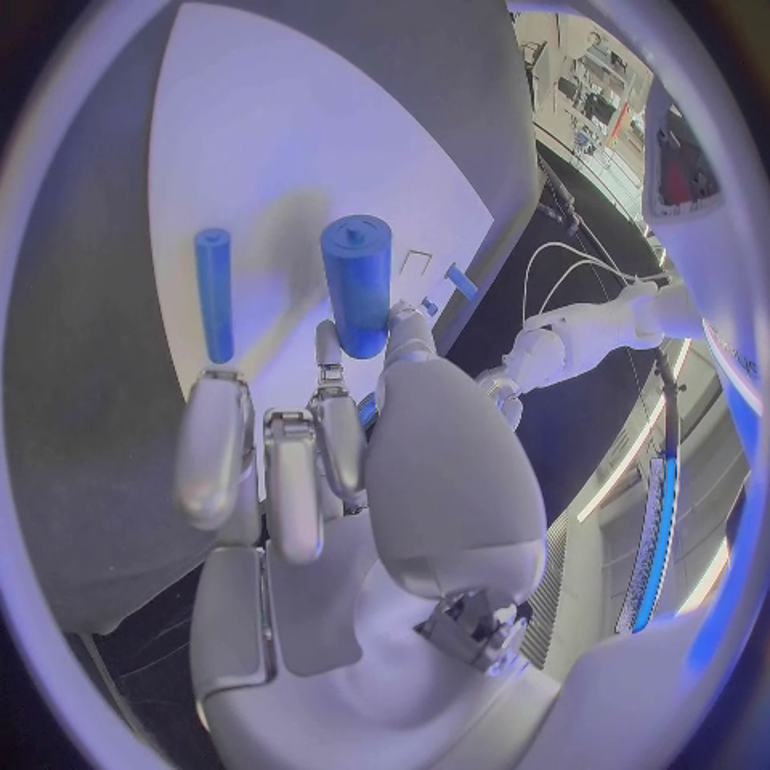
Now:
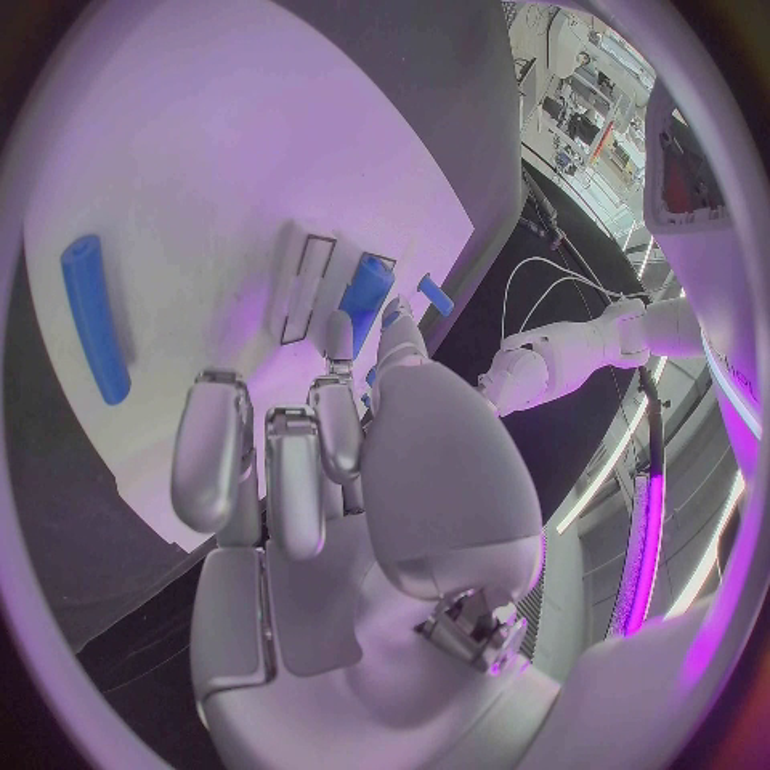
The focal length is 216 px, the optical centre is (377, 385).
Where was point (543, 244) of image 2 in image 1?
[560, 229]
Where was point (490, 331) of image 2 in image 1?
[511, 312]
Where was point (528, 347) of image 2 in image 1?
[548, 328]
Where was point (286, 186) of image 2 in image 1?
[357, 202]
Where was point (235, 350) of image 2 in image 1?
[309, 325]
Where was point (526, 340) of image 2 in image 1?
[546, 321]
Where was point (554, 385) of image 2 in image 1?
[571, 364]
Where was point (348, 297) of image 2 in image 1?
moved
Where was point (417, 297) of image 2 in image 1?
[445, 284]
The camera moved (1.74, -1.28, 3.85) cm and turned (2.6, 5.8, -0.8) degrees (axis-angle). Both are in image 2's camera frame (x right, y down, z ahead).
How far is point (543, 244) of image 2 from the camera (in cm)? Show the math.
In image 1: (560, 229)
Lens distortion: too large to triangulate
Depth ≈ 51.4 cm
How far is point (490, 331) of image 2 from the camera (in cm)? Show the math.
In image 1: (511, 312)
Lens distortion: too large to triangulate
Depth ≈ 67.5 cm
